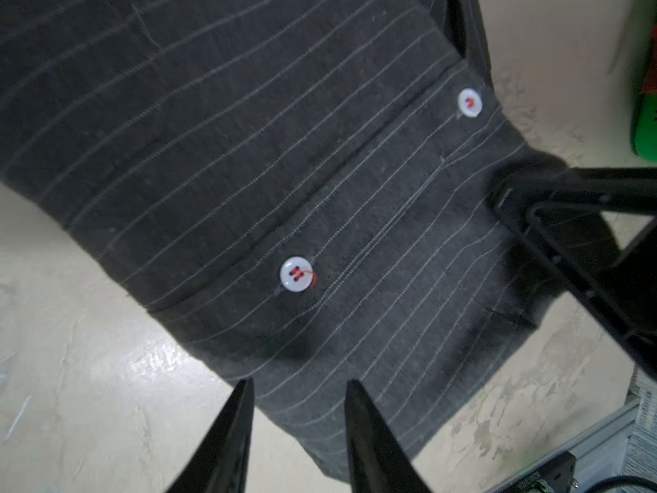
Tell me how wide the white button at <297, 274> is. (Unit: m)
I'd put it at 0.012 m.
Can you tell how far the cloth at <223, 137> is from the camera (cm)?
The depth is 9.7 cm.
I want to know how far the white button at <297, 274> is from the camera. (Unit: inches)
Looks like 4.0 in.
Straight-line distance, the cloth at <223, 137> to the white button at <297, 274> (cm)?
I get 5.3 cm.
